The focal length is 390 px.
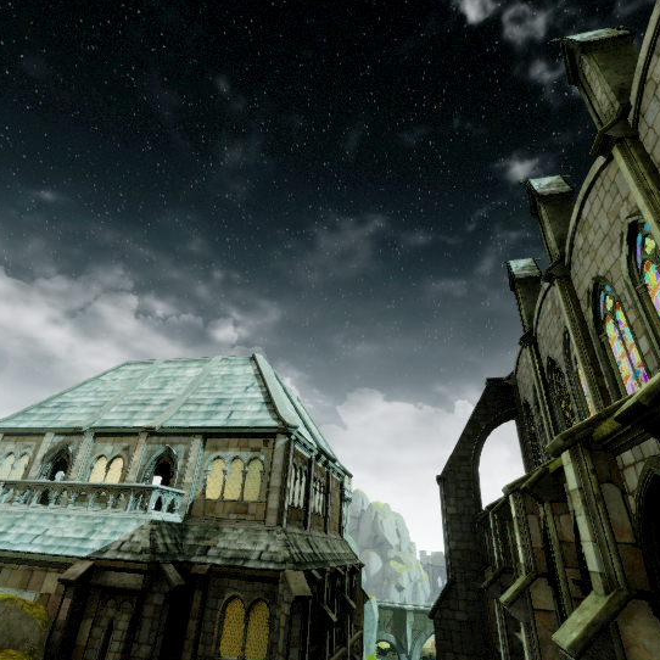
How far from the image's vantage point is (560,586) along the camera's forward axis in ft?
28.6

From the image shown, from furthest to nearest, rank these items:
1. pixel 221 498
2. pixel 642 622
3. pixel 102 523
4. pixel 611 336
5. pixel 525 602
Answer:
pixel 221 498, pixel 102 523, pixel 611 336, pixel 525 602, pixel 642 622

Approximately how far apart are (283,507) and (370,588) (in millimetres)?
69364

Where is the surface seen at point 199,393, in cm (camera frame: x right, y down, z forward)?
(-763, 365, 2274)

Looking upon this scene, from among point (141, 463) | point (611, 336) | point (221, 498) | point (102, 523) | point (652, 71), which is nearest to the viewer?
point (652, 71)

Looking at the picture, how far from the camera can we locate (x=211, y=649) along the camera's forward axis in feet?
47.6

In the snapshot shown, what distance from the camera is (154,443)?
19.9m

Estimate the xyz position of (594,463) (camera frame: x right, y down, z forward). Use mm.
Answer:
(4292, 2145, 6531)

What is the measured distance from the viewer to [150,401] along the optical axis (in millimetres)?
22726

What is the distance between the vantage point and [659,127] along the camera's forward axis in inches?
350

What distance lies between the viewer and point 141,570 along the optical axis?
13903 millimetres

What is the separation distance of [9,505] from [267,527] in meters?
11.6

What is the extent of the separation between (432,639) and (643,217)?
2563 inches

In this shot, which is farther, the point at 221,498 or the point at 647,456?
the point at 221,498

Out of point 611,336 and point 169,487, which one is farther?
point 169,487

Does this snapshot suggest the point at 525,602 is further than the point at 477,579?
No

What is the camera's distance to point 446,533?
72.1 ft

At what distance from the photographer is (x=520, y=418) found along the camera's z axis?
78.1 ft

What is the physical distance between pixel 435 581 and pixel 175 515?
7637 centimetres

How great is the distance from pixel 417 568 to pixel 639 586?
82.6m

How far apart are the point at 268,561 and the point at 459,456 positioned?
1309 cm

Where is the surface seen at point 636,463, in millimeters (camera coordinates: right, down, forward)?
(4478, 1934, 5899)

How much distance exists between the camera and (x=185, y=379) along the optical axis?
24.5 metres
